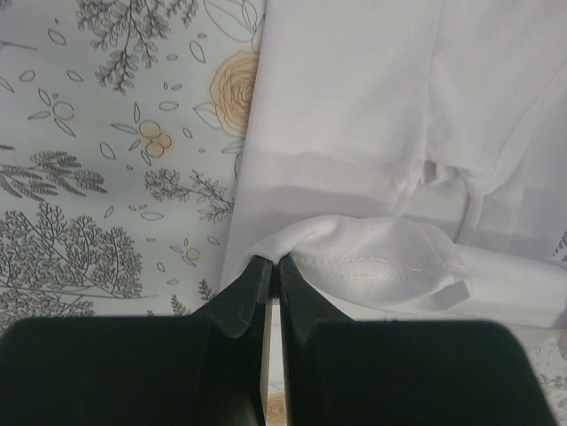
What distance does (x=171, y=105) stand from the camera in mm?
161

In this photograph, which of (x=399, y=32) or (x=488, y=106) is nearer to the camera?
(x=399, y=32)

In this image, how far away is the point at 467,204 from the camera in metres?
0.22

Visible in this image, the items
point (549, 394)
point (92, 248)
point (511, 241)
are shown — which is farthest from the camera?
point (549, 394)

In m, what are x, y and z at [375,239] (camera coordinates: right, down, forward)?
(0.045, 0.011, 0.160)

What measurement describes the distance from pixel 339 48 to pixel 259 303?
0.435ft

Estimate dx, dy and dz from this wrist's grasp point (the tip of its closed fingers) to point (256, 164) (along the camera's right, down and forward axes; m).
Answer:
(-0.009, -0.044, 0.028)

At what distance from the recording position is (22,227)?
0.17 metres

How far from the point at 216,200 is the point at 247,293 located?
0.10 meters

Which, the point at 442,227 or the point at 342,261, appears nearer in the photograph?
the point at 342,261

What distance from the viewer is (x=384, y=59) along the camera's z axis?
172 mm

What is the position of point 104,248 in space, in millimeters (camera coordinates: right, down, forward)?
(-92, 17, 183)

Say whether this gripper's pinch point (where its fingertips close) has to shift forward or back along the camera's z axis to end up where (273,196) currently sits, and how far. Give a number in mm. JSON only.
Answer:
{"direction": "forward", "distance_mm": 36}

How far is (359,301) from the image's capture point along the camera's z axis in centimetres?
16.5

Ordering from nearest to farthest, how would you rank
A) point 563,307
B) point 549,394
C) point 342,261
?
point 342,261, point 563,307, point 549,394

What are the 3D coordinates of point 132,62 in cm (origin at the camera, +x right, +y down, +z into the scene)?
(-6.3, -6.7, 15.1)

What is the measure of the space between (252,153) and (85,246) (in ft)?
0.33

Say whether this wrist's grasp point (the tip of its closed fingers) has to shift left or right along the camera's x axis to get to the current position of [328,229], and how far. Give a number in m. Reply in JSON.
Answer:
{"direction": "right", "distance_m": 0.024}

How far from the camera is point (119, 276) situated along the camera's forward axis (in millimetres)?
192

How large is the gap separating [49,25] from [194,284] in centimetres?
14.2

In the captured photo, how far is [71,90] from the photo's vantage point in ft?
0.49

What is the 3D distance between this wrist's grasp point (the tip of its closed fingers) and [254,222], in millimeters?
42

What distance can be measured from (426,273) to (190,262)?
125 mm

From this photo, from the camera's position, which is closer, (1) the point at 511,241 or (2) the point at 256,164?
(2) the point at 256,164

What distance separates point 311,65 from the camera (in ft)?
0.54

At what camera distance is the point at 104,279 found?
0.19 meters

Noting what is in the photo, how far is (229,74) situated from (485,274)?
167 millimetres
